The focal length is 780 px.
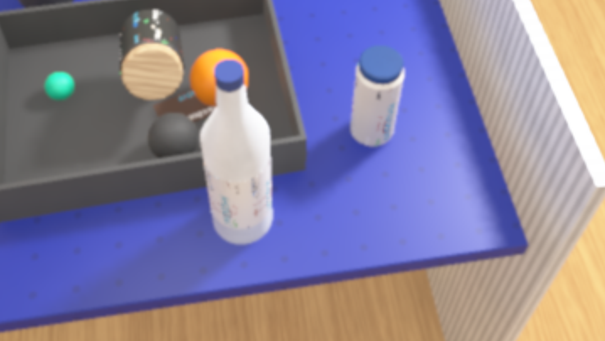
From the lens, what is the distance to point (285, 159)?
1.037 m

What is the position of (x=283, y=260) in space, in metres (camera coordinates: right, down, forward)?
(-0.023, 0.110, 1.001)

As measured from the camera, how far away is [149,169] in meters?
0.992

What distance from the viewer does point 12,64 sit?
45.54 inches

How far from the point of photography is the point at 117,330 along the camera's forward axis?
5.577ft

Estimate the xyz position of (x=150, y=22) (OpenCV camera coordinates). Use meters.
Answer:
(-0.204, -0.198, 1.039)

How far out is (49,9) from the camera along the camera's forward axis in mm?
1121

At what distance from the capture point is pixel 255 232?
0.995 meters

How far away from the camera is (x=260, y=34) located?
1195mm

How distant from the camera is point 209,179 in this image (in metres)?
0.910

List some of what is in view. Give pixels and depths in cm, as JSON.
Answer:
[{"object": "bottle", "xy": [236, 159], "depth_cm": 85.0}, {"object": "jar", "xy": [150, 54], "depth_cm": 98.8}]
